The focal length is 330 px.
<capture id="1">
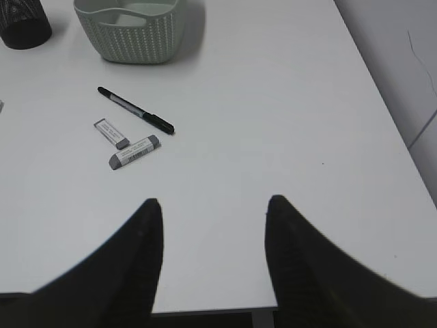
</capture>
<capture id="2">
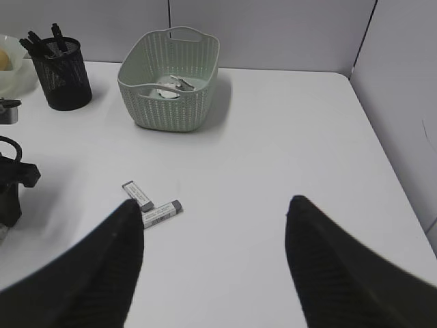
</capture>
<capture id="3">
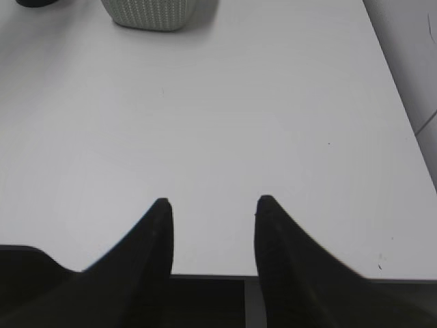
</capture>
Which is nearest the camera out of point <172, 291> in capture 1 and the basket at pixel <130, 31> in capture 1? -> Point <172, 291> in capture 1
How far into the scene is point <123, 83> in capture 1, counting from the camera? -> Roughly 49.8 cm
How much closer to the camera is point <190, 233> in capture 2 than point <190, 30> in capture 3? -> 10.2 cm
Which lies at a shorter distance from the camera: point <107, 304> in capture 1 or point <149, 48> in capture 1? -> Point <107, 304> in capture 1
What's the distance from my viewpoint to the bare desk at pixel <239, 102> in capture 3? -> Roughly 44.3 cm
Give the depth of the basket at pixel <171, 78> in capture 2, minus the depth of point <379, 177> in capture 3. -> 23.9 cm
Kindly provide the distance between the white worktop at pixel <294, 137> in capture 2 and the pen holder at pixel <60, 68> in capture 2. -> Roughly 39.8 cm
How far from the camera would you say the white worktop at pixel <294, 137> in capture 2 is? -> Roughly 56.7 cm
